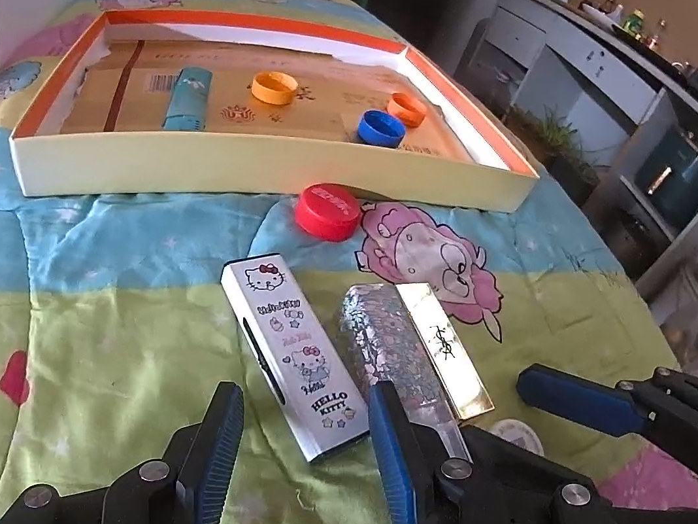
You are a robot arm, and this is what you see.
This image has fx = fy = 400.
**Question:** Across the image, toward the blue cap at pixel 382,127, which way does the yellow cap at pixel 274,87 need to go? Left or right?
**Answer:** right

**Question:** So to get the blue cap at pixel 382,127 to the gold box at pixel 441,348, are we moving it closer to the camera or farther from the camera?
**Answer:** closer

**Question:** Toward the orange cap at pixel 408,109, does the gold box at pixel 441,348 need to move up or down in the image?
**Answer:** up

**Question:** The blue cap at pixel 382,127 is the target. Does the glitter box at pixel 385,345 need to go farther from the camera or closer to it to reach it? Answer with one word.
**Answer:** farther

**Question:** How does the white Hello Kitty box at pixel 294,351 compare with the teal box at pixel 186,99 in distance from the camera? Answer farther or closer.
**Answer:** closer

